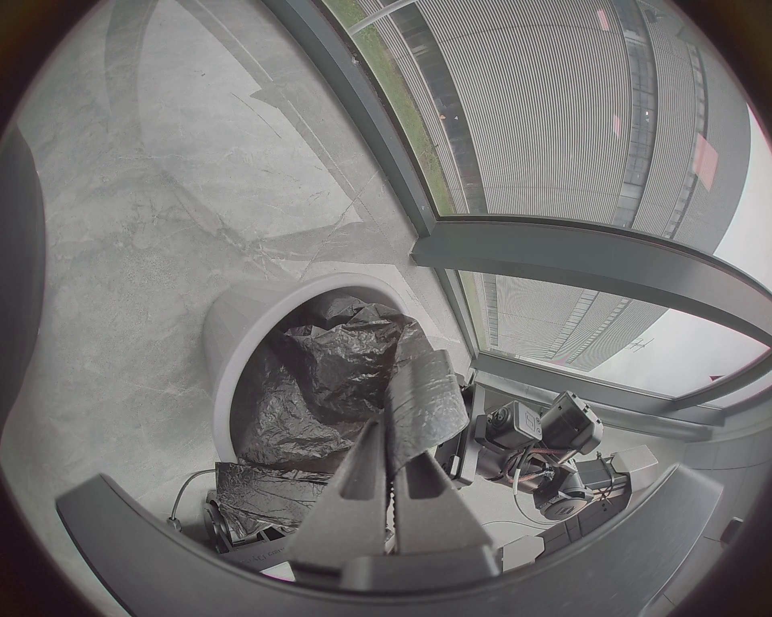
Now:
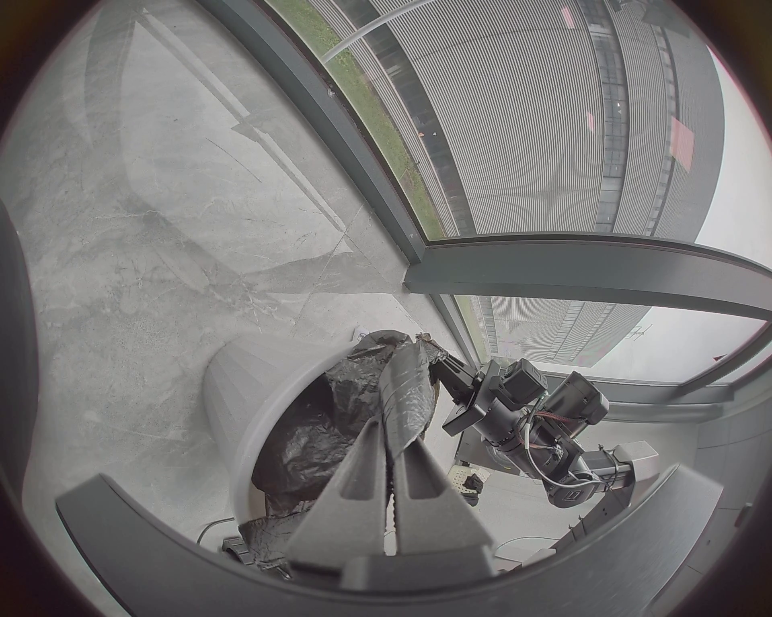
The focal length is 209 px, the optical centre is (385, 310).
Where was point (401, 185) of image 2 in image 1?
[417, 157]
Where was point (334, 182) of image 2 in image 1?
[351, 146]
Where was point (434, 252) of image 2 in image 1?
[444, 227]
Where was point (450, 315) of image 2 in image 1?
[454, 295]
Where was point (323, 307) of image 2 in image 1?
[329, 264]
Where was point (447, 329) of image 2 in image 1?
[450, 309]
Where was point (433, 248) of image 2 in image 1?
[443, 223]
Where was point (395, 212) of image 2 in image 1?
[409, 182]
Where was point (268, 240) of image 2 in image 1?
[282, 193]
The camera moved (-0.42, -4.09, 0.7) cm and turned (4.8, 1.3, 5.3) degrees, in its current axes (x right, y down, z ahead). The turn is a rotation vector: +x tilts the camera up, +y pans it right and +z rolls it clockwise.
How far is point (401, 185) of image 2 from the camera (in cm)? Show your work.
Match in image 1: (417, 157)
Lens distortion: too large to triangulate
Depth ~ 51.5 cm
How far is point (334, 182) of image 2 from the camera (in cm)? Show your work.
Match in image 1: (351, 146)
Lens distortion: too large to triangulate
Depth ~ 41.0 cm
